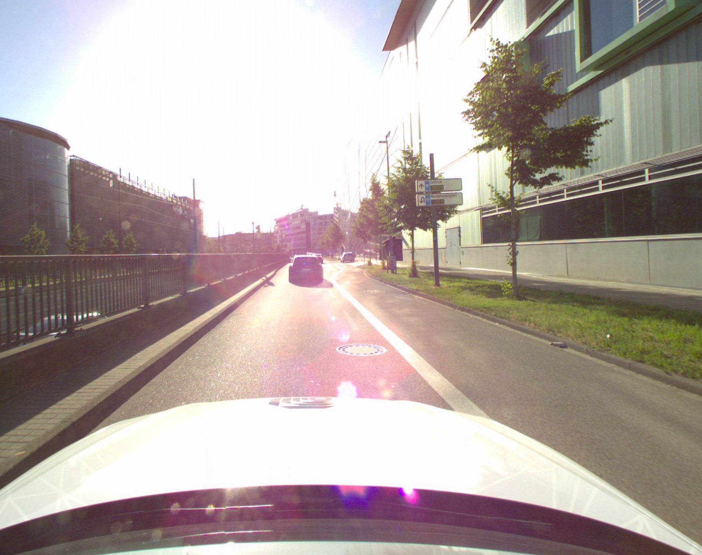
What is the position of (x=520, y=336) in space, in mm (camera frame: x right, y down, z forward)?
(2820, 971, 7267)

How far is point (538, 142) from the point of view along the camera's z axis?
421 inches

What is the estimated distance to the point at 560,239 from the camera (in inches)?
703

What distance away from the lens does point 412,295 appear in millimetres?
14210

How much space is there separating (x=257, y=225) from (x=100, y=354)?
22.2 meters

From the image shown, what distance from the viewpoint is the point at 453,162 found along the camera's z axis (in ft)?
93.3

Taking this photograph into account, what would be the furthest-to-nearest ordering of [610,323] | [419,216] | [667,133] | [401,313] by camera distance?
[419,216]
[667,133]
[401,313]
[610,323]

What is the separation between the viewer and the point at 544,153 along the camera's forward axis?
11.0 meters

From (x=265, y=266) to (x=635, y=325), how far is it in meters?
25.1

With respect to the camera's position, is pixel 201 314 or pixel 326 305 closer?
pixel 201 314

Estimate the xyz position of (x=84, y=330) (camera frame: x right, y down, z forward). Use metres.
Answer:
(-3.51, 0.70, 4.68)

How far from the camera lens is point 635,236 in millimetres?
14144

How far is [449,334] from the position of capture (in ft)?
24.1

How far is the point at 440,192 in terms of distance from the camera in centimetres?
1634

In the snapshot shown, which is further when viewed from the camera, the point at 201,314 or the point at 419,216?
the point at 419,216

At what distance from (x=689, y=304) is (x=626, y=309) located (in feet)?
5.12

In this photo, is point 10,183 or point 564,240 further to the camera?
point 10,183

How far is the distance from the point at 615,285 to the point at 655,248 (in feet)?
6.06

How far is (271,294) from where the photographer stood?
46.5ft

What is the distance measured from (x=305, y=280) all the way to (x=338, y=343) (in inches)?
570

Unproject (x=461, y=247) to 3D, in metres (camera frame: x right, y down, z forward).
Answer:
(7.31, -2.11, 28.05)

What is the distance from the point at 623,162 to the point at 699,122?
258 centimetres

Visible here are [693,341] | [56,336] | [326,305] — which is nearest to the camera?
[56,336]
